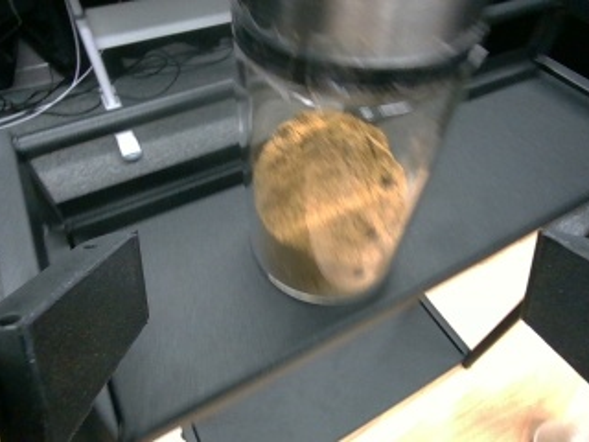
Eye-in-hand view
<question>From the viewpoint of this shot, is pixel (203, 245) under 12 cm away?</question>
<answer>no</answer>
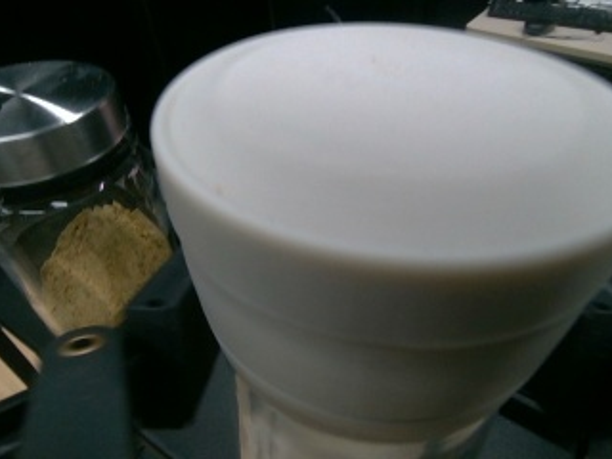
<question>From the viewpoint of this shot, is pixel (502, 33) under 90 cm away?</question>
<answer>no</answer>
